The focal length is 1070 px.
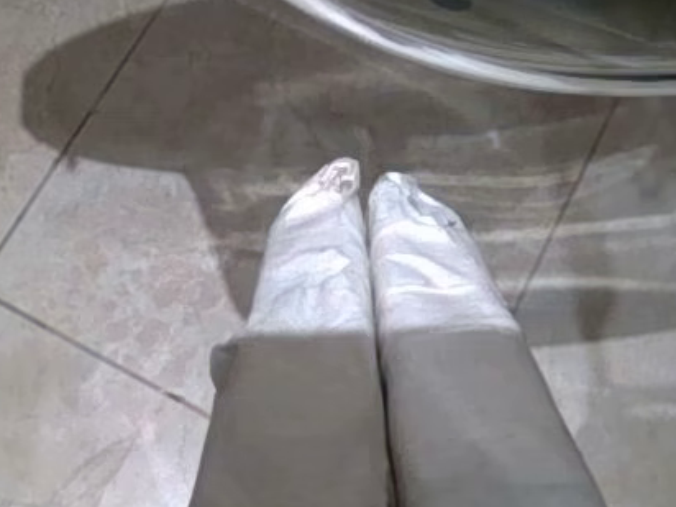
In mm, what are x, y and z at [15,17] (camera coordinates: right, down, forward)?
(-250, -183, 814)

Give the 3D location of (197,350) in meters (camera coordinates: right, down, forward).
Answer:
(-0.098, 0.068, 0.736)

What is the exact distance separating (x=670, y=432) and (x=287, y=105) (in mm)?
360

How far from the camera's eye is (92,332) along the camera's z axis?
0.735m

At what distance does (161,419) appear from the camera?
0.718 m

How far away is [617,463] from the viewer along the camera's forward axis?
0.734 meters

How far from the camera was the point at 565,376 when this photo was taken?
75.1 centimetres

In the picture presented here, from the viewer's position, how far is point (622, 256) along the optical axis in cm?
78.6

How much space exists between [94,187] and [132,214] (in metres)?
0.035

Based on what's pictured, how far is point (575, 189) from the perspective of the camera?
801mm

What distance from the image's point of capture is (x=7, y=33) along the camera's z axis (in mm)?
809

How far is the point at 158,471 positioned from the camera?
0.706 m

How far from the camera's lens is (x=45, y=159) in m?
0.775

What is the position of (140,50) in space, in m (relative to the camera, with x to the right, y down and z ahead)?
(-0.152, -0.155, 0.813)
